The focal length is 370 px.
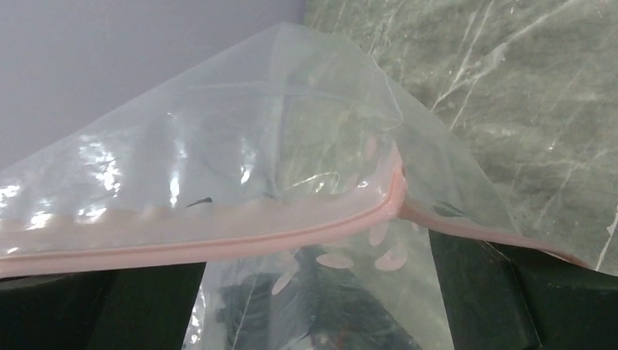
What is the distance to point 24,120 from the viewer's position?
1.694ft

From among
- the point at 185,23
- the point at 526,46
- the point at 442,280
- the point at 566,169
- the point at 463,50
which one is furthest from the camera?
the point at 185,23

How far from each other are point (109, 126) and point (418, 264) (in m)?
0.461

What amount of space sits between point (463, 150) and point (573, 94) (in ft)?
0.306

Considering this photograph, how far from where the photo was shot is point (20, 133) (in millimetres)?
519

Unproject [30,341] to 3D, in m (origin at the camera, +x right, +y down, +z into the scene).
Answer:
(-0.045, 0.027, 0.065)

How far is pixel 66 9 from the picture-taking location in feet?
1.620

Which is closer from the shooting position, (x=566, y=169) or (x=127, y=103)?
(x=566, y=169)

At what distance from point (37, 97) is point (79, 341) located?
0.556m

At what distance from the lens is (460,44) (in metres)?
0.302

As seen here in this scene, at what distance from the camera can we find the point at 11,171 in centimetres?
52.8

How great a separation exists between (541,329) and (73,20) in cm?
60.6

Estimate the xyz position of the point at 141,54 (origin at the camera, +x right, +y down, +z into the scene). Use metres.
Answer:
(-0.240, -0.174, 0.545)

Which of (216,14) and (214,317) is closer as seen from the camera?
(214,317)

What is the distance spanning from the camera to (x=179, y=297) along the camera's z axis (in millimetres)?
121

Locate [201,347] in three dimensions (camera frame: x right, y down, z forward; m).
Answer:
(-0.101, 0.163, 0.363)

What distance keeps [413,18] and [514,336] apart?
342mm

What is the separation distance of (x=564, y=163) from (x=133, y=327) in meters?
0.247

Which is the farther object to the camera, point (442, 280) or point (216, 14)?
point (216, 14)

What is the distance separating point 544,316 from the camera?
2.56 inches

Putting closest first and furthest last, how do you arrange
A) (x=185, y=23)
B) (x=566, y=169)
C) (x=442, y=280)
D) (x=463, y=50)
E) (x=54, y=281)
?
(x=54, y=281)
(x=442, y=280)
(x=566, y=169)
(x=463, y=50)
(x=185, y=23)

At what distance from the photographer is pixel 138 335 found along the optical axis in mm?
97

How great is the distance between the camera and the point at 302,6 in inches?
23.58
